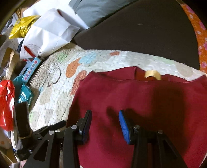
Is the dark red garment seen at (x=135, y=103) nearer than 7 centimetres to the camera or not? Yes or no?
no
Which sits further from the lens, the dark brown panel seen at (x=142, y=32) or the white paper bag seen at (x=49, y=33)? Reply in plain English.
The white paper bag is further away.
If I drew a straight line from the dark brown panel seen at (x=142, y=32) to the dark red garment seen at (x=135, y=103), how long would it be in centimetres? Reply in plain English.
About 23.3 centimetres, straight-line.
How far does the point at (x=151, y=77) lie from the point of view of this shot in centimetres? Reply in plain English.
It's about 15.0 centimetres away.
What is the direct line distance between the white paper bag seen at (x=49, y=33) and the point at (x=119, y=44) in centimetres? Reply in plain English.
Looks like 41.4 centimetres.
